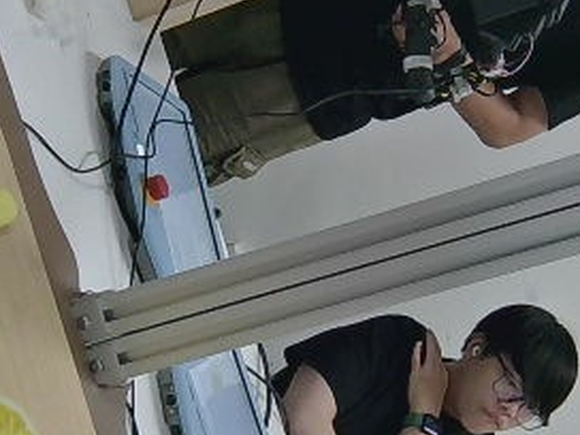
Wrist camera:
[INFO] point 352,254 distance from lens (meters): 0.6
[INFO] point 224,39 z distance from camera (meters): 1.7
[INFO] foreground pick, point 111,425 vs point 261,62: point 111,425
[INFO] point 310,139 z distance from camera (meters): 1.7
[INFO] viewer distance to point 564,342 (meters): 1.7
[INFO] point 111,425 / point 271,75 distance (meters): 1.0
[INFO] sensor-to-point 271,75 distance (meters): 1.7
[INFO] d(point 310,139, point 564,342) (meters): 0.6
